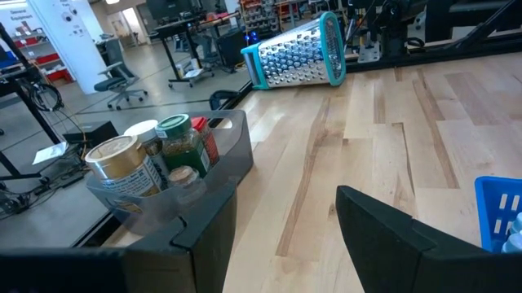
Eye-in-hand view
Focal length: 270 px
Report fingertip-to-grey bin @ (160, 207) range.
Around 204 mm.
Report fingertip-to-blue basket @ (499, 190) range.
Around 201 mm.
